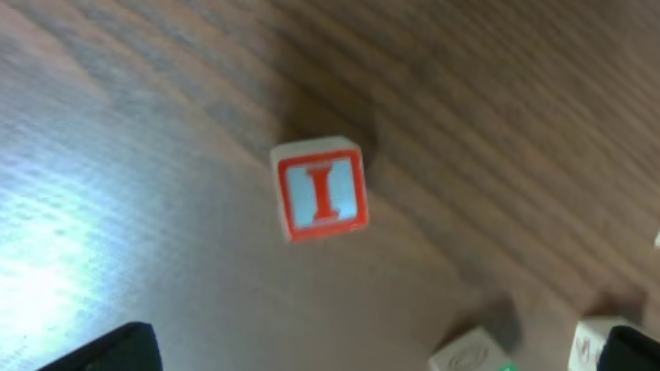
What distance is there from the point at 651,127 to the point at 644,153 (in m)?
0.013

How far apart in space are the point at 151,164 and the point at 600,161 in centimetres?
20.0

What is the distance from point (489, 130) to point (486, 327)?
97mm

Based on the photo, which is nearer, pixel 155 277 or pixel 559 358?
pixel 155 277

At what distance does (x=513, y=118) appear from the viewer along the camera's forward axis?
0.678 feet

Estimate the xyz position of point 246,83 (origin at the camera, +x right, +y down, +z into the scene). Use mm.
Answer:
(-31, -39, 185)

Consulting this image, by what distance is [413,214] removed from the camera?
0.209m

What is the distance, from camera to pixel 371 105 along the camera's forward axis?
195 millimetres

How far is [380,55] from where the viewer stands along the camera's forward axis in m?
0.191

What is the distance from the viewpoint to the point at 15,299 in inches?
7.44

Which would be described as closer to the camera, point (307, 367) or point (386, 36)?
point (386, 36)

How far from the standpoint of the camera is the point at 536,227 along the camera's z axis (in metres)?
0.221

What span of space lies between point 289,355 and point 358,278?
45mm

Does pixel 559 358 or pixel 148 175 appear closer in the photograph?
pixel 148 175

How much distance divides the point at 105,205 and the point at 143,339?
10.6cm

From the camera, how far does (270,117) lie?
0.189 metres

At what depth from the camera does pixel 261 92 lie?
18.7cm

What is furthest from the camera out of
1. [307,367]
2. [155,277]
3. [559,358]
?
[559,358]

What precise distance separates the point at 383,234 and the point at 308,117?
2.38 inches

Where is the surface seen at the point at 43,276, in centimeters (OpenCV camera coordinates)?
(-10.6, 3.4, 18.9)

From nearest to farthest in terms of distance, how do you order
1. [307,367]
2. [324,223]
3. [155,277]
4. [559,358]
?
[324,223]
[155,277]
[307,367]
[559,358]

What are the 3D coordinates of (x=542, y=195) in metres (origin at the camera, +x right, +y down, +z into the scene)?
(0.101, 0.005, 0.218)

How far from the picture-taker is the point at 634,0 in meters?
0.205
